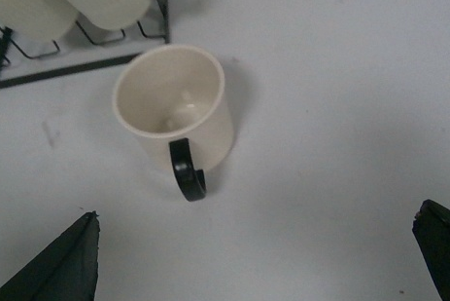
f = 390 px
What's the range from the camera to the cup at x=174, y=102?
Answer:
40.5 cm
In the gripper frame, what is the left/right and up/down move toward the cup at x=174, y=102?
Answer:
4.6 cm to the left, 11.1 cm down
